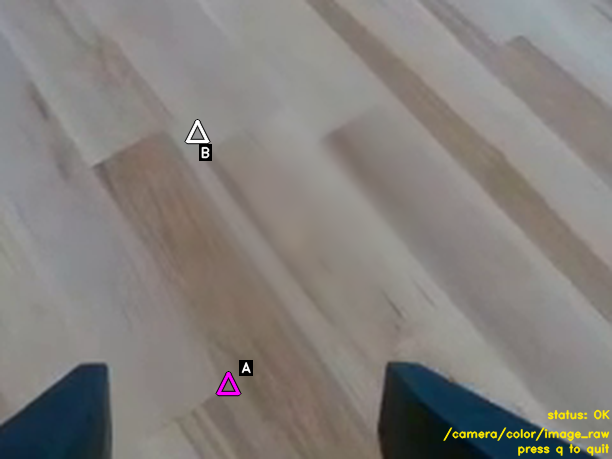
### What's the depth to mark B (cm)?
37.1 cm

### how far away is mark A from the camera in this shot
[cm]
31.5 cm

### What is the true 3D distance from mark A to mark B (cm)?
11.9 cm

